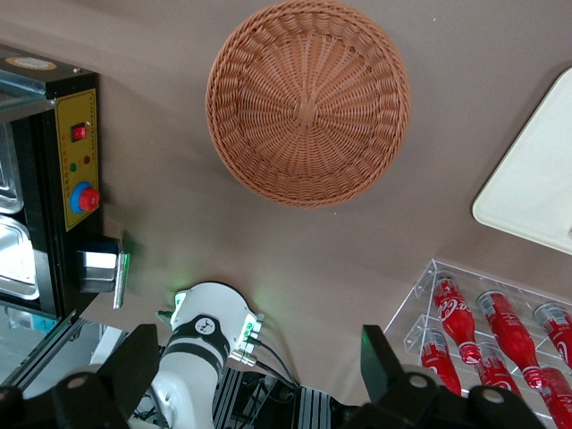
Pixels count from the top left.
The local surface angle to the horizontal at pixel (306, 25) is 55 degrees.
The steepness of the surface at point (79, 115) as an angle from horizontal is 90 degrees.
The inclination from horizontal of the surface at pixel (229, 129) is 63 degrees.
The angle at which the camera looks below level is 61 degrees.
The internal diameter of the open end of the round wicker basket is 10.8 in.
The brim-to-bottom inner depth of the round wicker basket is 1.7 in.
